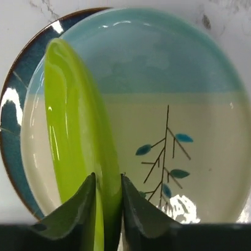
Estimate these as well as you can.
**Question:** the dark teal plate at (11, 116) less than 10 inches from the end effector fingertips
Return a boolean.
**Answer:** true

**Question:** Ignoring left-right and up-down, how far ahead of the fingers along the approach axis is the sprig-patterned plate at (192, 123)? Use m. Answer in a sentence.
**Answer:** Only counting the approach direction, the sprig-patterned plate at (192, 123) is forward of the fingertip plane by 0.039 meters.

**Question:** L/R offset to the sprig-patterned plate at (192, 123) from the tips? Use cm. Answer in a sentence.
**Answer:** Laterally, the sprig-patterned plate at (192, 123) lies away from the gripper tips by 5.9 centimeters right.

